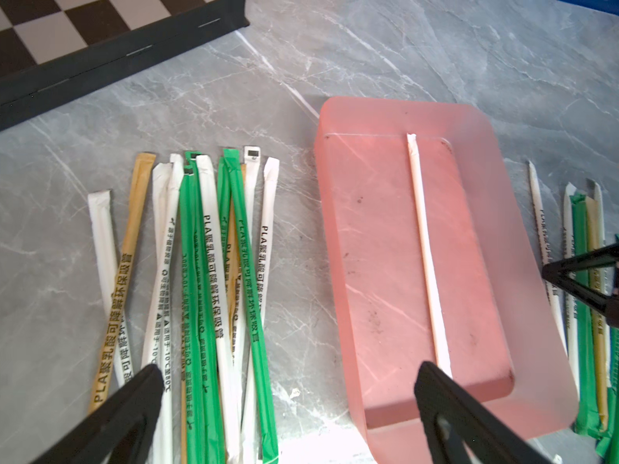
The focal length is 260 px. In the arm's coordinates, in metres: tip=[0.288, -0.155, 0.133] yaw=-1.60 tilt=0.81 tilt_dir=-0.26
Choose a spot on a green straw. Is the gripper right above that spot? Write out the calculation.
Green straw: at (269, 441)
Going straight down, the gripper lands at: (259, 347)
Error right in the image: about 0.010 m
Error up in the image: about -0.059 m
Image right, in the arm's axes = (cos(yaw), sin(yaw)) = (cos(-1.60), sin(-1.60)) = (-0.029, -1.000)
Image up, in the arm's axes = (-sin(yaw), cos(yaw)) = (1.000, -0.029)
Move = error right * image right + error up * image up = 0.010 * (-0.029, -1.000) + (-0.059) * (1.000, -0.029) = (-0.059, -0.008) m
Goal = tip + move = (0.288, -0.155) + (-0.059, -0.008) = (0.229, -0.163) m
Length of the move = sqrt((-0.059)^2 + (-0.008)^2) = 0.060 m
Lined up (within 0.02 m)? 0.060 >= 0.02, so no
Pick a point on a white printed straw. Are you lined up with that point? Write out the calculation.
White printed straw: at (435, 306)
Going straight down, the gripper lands at: (259, 347)
Error right in the image: about 0.160 m
Error up in the image: about 0.029 m
Image right, in the arm's axes = (cos(yaw), sin(yaw)) = (cos(-1.60), sin(-1.60)) = (-0.029, -1.000)
Image up, in the arm's axes = (-sin(yaw), cos(yaw)) = (1.000, -0.029)
Move = error right * image right + error up * image up = 0.160 * (-0.029, -1.000) + 0.029 * (1.000, -0.029) = (0.024, -0.161) m
Goal = tip + move = (0.288, -0.155) + (0.024, -0.161) = (0.312, -0.316) m
Length of the move = sqrt(0.024^2 + (-0.161)^2) = 0.163 m
Lined up (within 0.02 m)? 0.163 >= 0.02, so no
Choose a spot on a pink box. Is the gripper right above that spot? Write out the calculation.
Pink box: at (510, 365)
Going straight down, the gripper lands at: (259, 347)
Error right in the image: about 0.240 m
Error up in the image: about -0.020 m
Image right, in the arm's axes = (cos(yaw), sin(yaw)) = (cos(-1.60), sin(-1.60)) = (-0.029, -1.000)
Image up, in the arm's axes = (-sin(yaw), cos(yaw)) = (1.000, -0.029)
Move = error right * image right + error up * image up = 0.240 * (-0.029, -1.000) + (-0.020) * (1.000, -0.029) = (-0.027, -0.239) m
Goal = tip + move = (0.288, -0.155) + (-0.027, -0.239) = (0.261, -0.394) m
Length of the move = sqrt((-0.027)^2 + (-0.239)^2) = 0.241 m
Lined up (within 0.02 m)? 0.241 >= 0.02, so no
